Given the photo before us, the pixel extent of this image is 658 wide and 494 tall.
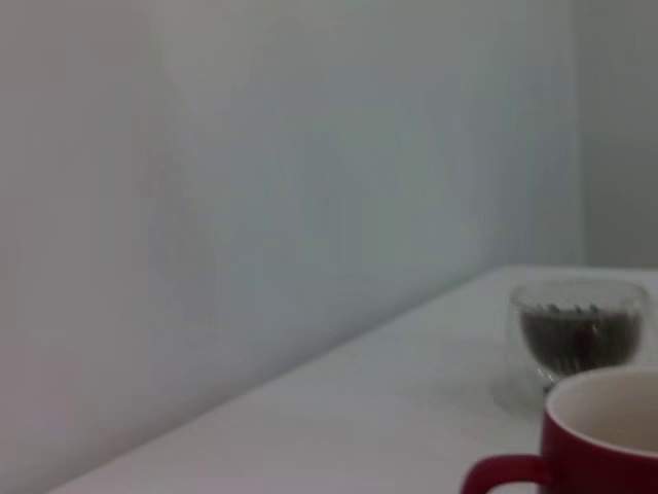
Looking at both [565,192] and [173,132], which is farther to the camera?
[565,192]

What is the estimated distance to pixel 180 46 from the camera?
506mm

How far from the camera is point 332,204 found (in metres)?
0.645

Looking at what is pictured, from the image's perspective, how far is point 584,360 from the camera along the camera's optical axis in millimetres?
437

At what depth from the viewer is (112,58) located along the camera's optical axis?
46.5cm

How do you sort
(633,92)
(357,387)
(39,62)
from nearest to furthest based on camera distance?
(39,62) < (357,387) < (633,92)

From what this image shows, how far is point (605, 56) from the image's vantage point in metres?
1.001

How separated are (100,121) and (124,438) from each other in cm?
24.4

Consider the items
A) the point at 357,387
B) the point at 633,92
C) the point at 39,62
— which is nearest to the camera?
the point at 39,62

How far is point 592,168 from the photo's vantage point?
1.042 m

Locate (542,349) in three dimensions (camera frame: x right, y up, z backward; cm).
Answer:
(15.7, -7.1, -45.0)

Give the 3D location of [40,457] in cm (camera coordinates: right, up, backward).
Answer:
(-19.7, -14.6, -44.4)

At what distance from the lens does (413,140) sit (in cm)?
74.3

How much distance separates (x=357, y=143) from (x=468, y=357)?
24.9 cm

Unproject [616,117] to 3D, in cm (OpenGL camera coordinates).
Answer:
(47.0, 21.1, -101.0)

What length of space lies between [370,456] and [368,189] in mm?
325

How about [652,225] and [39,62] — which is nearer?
[39,62]

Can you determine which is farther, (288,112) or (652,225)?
(652,225)

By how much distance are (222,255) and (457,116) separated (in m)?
0.408

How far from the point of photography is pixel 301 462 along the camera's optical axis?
1.461 feet

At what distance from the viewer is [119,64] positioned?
47.0 cm

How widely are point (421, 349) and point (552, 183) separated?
1.673 feet

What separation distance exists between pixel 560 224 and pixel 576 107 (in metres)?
0.195
